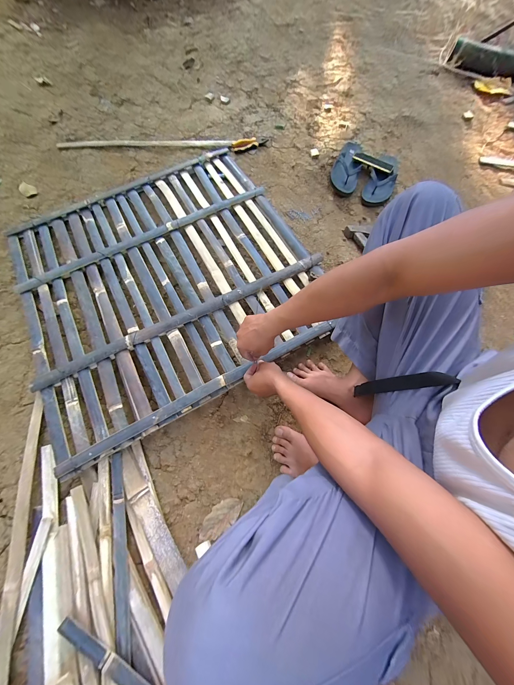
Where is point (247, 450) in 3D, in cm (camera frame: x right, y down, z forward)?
(-2.3, 28.1, 62.1)

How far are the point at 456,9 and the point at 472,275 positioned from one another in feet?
8.331

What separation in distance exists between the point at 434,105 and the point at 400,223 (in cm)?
139.4

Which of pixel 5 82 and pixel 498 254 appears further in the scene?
pixel 5 82

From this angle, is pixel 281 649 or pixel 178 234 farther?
pixel 178 234

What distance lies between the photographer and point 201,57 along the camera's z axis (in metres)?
1.416

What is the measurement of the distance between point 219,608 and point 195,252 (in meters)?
0.850

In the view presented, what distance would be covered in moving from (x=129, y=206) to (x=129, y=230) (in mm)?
120

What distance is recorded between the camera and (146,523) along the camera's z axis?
55.8cm

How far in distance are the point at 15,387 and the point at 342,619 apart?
3.041ft

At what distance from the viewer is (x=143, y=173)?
102.4cm

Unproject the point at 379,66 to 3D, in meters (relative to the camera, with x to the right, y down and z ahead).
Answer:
(0.655, -1.476, 1.274)

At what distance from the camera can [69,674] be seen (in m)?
0.455

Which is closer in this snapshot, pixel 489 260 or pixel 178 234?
pixel 489 260

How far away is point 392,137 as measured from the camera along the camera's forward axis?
1.079 m

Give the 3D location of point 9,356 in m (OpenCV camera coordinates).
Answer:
(-0.753, 0.042, 0.729)

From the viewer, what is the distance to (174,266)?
785 mm

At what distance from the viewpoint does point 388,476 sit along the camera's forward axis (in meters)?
0.246

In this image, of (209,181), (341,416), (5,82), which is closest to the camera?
(341,416)

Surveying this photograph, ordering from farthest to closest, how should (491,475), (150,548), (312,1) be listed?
(312,1), (150,548), (491,475)

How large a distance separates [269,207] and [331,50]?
1341 millimetres

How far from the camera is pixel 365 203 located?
2.904 ft

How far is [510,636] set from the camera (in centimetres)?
13.0
